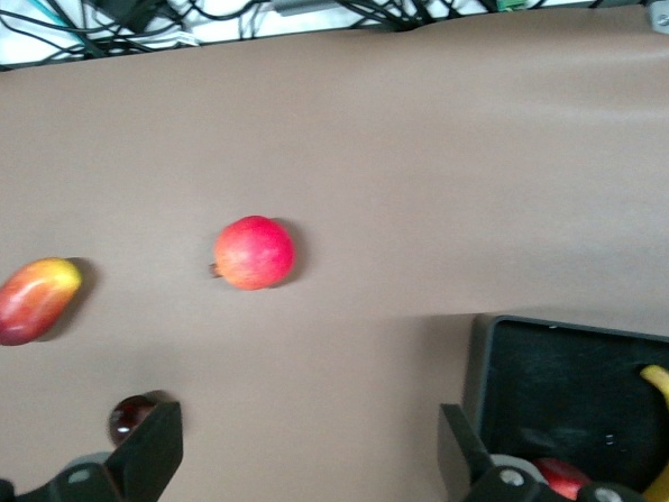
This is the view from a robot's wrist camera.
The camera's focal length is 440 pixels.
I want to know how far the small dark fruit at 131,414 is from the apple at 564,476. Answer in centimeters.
~42.8 centimeters.
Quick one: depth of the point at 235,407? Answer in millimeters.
~484 millimeters.
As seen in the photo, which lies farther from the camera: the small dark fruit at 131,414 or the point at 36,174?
The point at 36,174.
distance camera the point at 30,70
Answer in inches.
~20.7 inches.
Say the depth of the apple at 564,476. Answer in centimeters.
~39.1 centimeters.
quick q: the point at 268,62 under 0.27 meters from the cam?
No.
